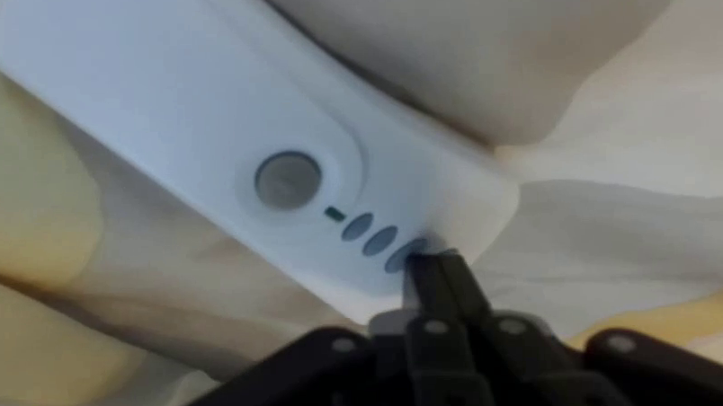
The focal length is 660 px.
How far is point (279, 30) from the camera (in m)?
0.134
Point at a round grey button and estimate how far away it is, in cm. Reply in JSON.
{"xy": [287, 180], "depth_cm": 14.8}
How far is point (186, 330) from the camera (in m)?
0.197
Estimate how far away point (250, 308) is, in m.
0.195
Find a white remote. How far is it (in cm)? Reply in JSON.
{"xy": [163, 73], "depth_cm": 13.2}
